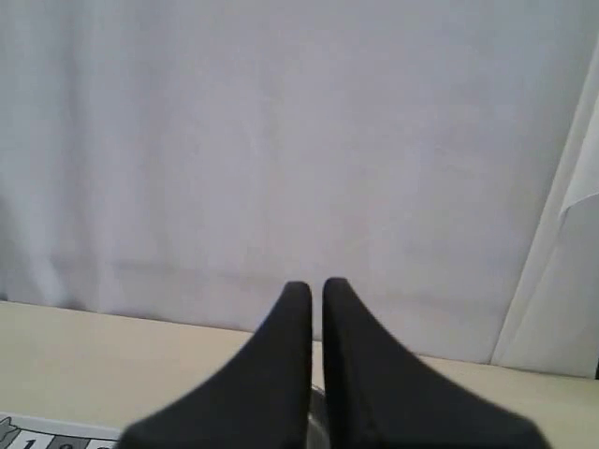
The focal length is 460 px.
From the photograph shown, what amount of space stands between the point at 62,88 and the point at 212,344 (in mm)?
501

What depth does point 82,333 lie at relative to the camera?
834 millimetres

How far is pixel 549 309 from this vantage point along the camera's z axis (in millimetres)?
784

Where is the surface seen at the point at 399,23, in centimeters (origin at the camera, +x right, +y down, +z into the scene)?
(14.4, -26.2, 66.7)

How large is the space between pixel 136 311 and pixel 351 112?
1.809ft

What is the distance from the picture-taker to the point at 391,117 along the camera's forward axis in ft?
2.333

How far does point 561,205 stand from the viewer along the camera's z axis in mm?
718

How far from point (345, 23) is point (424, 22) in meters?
0.111

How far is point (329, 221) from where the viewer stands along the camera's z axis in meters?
0.780

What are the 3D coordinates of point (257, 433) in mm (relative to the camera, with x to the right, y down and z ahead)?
(-5, 26, 53)

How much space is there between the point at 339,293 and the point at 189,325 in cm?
83.7

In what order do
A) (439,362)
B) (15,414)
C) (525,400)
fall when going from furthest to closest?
(439,362)
(525,400)
(15,414)

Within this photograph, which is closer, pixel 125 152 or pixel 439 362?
pixel 125 152

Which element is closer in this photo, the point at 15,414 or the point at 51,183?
the point at 15,414

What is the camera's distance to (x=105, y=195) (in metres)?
0.808

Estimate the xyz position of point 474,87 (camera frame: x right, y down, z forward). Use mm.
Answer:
(260, -175, 685)

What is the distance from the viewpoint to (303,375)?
0.074 meters

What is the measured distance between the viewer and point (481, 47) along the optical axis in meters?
0.666

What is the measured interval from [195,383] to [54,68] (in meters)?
0.545

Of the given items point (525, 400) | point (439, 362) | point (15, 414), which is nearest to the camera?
point (15, 414)

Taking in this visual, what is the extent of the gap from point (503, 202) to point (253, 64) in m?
0.448

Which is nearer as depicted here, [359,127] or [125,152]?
[359,127]

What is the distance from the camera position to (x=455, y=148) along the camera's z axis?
0.717 meters
